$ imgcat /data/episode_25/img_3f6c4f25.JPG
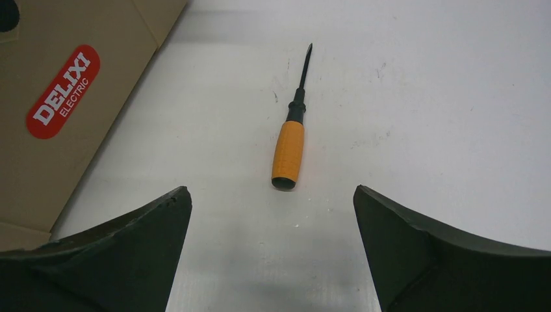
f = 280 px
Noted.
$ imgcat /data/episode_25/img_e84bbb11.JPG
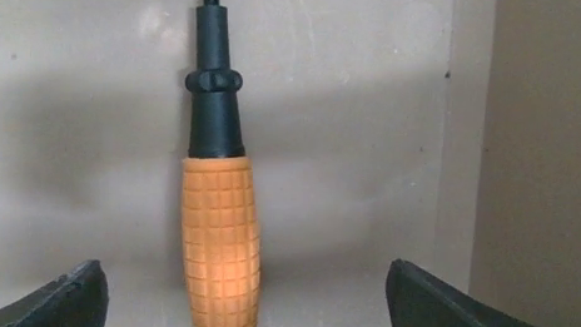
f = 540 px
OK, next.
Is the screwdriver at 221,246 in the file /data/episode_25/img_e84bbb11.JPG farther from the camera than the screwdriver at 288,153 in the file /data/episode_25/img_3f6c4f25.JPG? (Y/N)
N
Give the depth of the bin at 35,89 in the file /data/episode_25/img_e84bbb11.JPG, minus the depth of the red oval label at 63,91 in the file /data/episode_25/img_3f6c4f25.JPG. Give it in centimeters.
-3.8 cm
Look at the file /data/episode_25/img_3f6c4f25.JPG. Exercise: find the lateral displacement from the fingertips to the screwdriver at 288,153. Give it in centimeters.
right 1.1 cm
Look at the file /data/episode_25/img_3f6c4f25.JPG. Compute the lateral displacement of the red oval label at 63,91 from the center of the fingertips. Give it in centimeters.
left 15.0 cm
